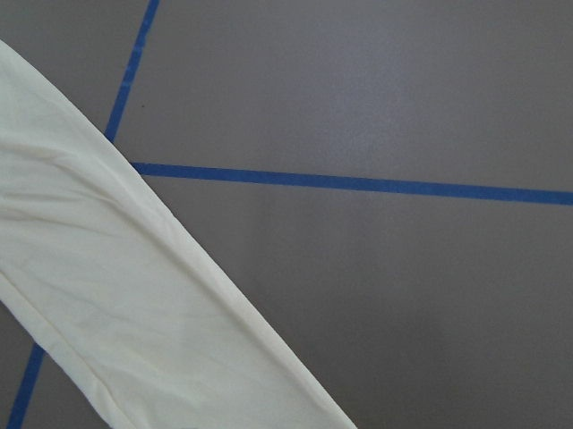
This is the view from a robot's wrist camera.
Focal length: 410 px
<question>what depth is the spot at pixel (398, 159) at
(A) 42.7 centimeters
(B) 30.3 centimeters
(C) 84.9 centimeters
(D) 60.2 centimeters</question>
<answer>B</answer>
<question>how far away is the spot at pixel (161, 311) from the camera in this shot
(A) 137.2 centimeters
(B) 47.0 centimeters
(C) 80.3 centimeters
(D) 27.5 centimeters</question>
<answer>D</answer>
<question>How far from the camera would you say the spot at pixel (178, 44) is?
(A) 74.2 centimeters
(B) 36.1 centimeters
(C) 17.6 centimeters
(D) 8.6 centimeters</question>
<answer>B</answer>
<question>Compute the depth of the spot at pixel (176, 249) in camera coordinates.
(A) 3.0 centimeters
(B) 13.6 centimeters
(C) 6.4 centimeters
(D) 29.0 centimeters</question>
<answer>D</answer>
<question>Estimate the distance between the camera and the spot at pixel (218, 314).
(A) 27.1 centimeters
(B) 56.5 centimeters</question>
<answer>A</answer>
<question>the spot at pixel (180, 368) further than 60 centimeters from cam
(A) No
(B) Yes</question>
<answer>A</answer>
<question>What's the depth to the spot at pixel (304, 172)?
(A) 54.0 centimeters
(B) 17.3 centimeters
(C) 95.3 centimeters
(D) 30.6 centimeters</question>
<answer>D</answer>
